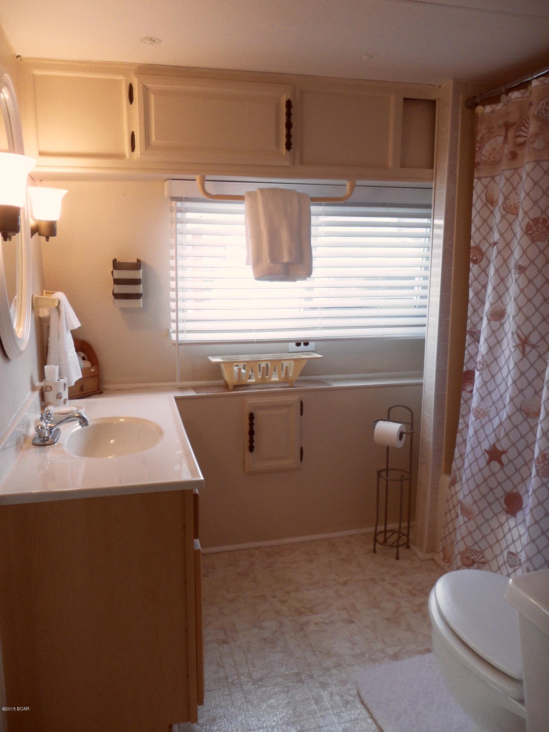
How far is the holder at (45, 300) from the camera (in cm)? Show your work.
Edge pixels: (32, 299), (58, 299)
True size ≈ 10.7 cm
Size in pixels = 58 - 32 = 26 px
Focal length ≈ 570 px
Depth = focal length * true size / size in pixels = 570 * 10.7 / 26 = 234.6 cm
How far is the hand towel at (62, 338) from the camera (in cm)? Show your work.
Edge pixels: (62, 292), (63, 377)
True size ≈ 35.2 cm
Size in pixels = sqrt((63 - 62)^2 + (377 - 292)^2) = 85 px
Depth = focal length * true size / size in pixels = 570 * 35.2 / 85 = 236.0 cm
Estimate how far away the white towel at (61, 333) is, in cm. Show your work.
Edge pixels: (62, 292), (63, 377)
True size ≈ 35.2 cm
Size in pixels = sqrt((63 - 62)^2 + (377 - 292)^2) = 85 px
Depth = focal length * true size / size in pixels = 570 * 35.2 / 85 = 236.0 cm
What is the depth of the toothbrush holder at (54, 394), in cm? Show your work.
Edge pixels: (59, 378), (59, 406)
True size ≈ 11.5 cm
Size in pixels = 406 - 378 = 28 px
Depth = focal length * true size / size in pixels = 570 * 11.5 / 28 = 234.1 cm
